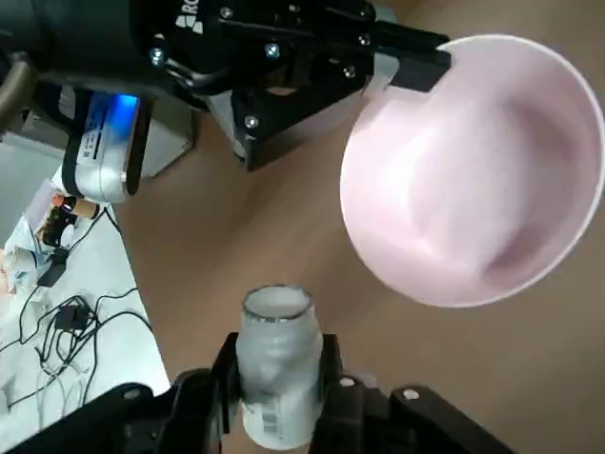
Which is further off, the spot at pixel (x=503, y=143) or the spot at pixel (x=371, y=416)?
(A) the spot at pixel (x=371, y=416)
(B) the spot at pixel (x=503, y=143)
B
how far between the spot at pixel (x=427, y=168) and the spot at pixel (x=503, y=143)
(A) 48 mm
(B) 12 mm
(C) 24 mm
A
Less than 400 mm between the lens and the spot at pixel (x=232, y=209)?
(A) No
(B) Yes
A
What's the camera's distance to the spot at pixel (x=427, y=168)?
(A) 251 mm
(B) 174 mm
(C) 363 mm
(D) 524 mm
A
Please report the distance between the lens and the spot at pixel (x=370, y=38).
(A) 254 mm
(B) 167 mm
B
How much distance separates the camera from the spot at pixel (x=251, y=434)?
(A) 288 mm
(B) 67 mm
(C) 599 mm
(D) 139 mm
D
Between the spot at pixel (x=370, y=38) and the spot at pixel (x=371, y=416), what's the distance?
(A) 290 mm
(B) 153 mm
B
